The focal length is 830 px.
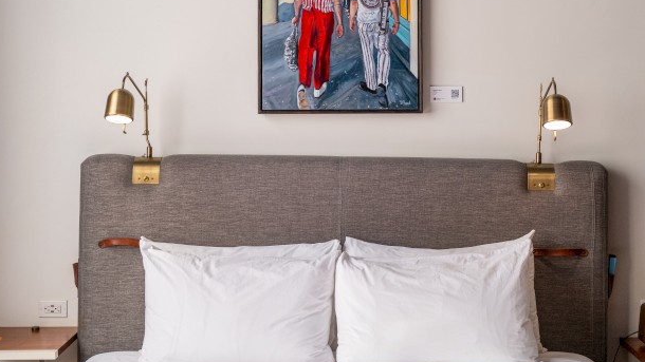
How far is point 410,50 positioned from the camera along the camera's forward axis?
2.86 metres

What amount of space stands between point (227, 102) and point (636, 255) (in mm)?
1545

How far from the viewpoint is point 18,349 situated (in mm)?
2714

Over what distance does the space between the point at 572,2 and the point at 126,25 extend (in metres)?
1.58

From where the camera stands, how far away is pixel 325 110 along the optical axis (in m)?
2.89

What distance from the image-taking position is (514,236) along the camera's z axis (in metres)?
2.79

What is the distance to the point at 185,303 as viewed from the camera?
2.56 m

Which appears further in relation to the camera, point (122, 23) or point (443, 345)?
point (122, 23)

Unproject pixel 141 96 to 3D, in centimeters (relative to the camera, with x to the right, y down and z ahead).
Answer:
(-64, -30, 292)

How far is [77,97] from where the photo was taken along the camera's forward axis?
2.96 m

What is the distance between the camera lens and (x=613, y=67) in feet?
9.38

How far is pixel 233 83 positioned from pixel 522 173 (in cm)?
106

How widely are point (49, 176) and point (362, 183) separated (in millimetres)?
1120

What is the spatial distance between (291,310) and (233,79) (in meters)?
0.88

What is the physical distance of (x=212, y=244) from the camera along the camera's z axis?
9.30 feet

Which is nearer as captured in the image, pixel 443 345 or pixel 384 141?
pixel 443 345

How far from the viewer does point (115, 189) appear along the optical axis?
2.85m

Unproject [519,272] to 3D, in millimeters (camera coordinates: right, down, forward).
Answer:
(612, 284, 2553)

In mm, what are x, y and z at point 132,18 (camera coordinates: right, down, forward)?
(-673, -579, 2936)

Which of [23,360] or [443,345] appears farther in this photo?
[23,360]

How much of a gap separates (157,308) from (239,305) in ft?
0.92
